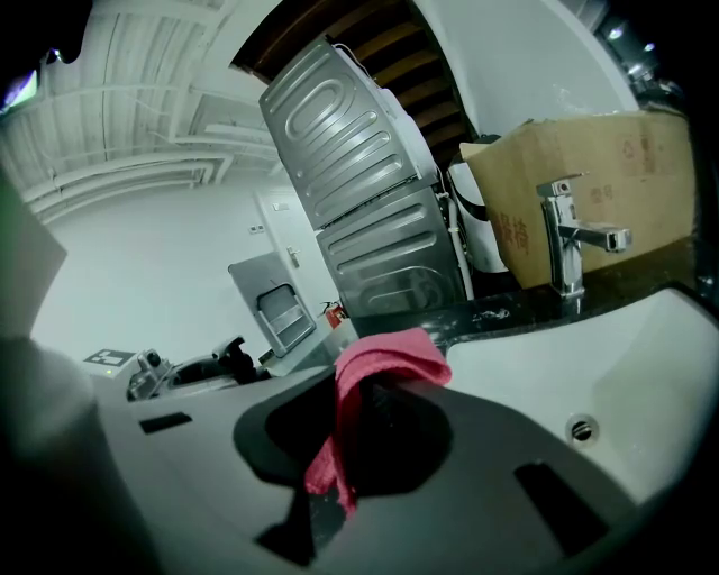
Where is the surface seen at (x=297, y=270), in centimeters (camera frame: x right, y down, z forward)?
(-77.4, -23.5, 239.1)

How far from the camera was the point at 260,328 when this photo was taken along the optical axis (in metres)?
1.607

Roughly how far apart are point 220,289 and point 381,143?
74.15 inches

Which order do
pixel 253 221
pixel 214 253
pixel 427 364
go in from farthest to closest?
1. pixel 253 221
2. pixel 214 253
3. pixel 427 364

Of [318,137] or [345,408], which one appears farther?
[318,137]

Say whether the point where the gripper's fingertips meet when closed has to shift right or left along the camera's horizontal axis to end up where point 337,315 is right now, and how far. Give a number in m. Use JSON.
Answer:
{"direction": "left", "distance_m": 0.078}

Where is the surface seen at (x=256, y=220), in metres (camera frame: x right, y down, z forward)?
(-1.260, -0.884, 2.031)

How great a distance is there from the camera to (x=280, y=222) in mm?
2322

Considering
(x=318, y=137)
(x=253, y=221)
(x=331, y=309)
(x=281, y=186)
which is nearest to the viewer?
(x=318, y=137)

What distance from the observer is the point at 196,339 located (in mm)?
1228

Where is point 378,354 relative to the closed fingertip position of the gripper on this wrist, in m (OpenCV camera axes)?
(0.023, -0.014, -0.014)

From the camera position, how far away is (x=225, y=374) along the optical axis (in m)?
0.132

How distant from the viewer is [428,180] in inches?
17.37

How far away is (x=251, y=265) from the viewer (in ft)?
5.602

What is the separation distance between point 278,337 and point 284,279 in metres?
0.713

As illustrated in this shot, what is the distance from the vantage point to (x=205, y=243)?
1.466 m

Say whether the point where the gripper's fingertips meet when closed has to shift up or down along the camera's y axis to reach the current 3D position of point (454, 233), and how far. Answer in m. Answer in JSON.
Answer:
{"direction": "up", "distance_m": 0.222}

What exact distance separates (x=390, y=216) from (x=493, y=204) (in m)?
0.347

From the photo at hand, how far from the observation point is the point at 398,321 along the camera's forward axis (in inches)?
13.94

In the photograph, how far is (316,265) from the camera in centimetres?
270.5

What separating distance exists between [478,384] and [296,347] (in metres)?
1.908

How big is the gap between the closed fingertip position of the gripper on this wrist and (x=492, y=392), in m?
0.174

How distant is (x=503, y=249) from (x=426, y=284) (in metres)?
0.325

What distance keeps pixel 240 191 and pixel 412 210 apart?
2418mm

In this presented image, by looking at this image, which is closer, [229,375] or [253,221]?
[229,375]

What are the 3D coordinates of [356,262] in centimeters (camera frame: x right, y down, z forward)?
(2.4, -9.7, 67.7)

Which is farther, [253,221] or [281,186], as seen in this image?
[281,186]
